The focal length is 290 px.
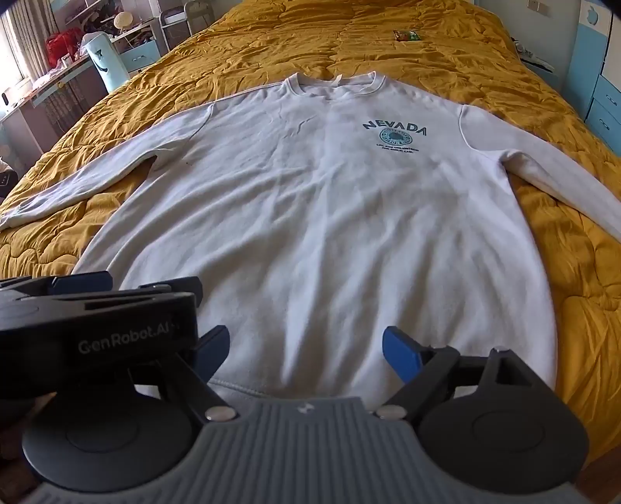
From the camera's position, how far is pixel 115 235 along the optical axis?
0.938ft

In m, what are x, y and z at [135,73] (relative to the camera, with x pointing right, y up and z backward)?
(-1.254, 1.371, -1.507)

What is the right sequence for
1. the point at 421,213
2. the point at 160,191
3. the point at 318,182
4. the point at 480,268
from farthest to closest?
the point at 160,191 > the point at 318,182 > the point at 421,213 > the point at 480,268

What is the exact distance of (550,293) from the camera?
177 millimetres

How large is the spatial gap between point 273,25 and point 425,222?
4.701 ft

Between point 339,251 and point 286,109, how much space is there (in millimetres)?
338

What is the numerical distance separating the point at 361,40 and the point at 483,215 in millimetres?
958

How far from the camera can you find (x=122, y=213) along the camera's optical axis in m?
0.309

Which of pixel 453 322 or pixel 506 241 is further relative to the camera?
pixel 506 241

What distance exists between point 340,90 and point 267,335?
482mm

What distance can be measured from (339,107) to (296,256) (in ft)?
1.036

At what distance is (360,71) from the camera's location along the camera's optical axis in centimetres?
53.3

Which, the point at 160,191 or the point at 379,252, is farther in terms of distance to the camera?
the point at 160,191

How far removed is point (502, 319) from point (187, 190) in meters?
0.360

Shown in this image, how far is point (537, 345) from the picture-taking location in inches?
6.26

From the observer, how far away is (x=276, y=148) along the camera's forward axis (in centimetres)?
37.2

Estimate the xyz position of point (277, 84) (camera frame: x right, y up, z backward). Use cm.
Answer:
(-6.2, 36.6, -52.0)

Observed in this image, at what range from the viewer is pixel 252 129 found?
0.420 metres

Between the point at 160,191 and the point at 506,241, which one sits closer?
the point at 506,241

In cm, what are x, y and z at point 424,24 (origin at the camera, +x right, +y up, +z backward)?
(57.3, 116.3, -98.1)

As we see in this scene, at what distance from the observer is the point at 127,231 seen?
295 millimetres

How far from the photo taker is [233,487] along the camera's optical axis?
0.034 metres

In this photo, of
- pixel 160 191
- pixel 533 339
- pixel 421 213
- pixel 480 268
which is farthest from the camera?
pixel 160 191
